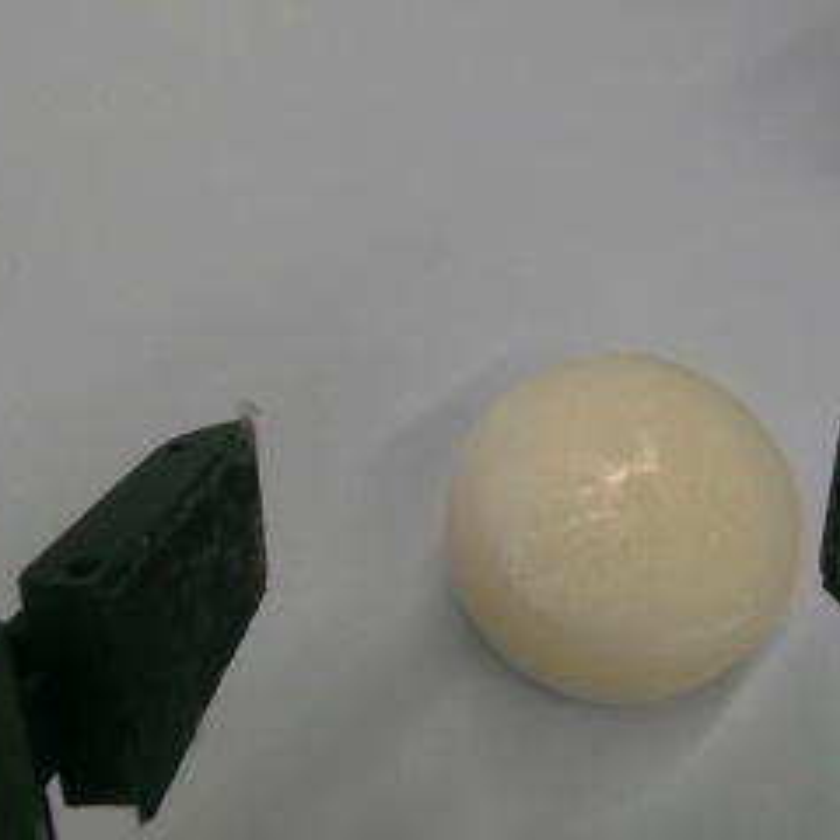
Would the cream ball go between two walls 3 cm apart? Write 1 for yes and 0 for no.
0
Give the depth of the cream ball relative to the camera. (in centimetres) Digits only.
13.3
